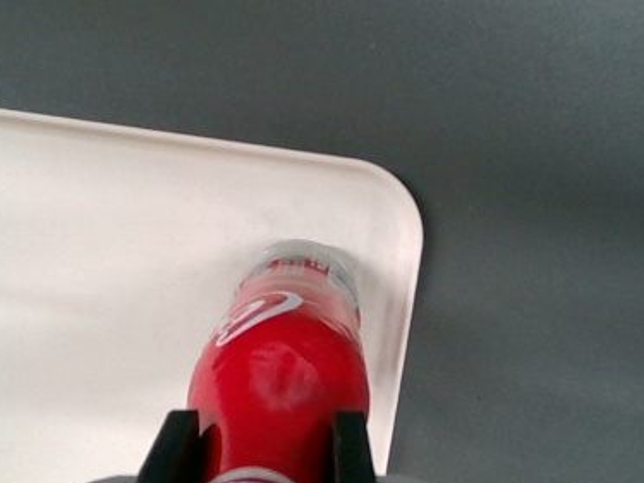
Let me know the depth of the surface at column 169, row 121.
I'd estimate 30.2 centimetres.
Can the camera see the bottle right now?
Yes
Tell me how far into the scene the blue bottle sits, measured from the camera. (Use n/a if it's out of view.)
n/a
